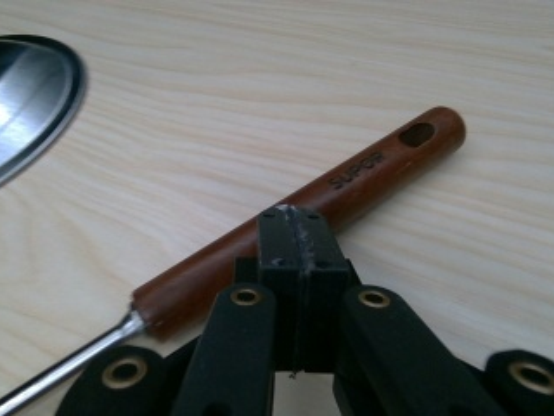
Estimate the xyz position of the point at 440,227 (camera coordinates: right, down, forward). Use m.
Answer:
(0.055, 0.007, 0.132)

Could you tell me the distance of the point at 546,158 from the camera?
148 mm

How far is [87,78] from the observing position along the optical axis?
0.197 metres

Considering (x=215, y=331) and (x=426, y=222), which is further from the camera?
(x=426, y=222)

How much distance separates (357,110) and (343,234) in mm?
72

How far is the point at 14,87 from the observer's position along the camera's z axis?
18.5 cm

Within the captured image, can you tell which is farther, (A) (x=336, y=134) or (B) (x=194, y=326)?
(A) (x=336, y=134)

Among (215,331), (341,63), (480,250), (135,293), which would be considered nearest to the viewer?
(215,331)

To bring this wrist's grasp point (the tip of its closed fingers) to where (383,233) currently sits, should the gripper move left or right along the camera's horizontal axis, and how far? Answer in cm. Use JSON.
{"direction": "right", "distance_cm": 3.6}

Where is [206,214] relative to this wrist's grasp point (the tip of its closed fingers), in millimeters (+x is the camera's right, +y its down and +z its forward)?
(-27, -4, 27)

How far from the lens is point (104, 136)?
16.9 centimetres

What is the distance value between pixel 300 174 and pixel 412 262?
5.3cm

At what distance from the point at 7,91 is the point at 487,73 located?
0.236 metres

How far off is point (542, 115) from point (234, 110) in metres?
0.130

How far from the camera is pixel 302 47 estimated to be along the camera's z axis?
202mm

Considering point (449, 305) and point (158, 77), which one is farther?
point (158, 77)

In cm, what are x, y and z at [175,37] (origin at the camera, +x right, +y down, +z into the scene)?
(-6.0, -10.0, 21.7)

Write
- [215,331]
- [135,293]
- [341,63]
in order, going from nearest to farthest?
1. [215,331]
2. [135,293]
3. [341,63]

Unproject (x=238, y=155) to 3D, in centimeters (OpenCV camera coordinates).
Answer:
(-1.7, -2.2, 15.7)

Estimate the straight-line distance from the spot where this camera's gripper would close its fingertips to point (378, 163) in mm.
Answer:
45

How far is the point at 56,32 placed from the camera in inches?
9.07

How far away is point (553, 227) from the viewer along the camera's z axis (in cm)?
13.0

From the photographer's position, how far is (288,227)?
0.292ft

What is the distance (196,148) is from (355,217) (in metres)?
0.076

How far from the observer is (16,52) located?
20.0 cm

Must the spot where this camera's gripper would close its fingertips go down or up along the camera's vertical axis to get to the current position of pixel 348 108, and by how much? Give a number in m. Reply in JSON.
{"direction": "up", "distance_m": 0.051}
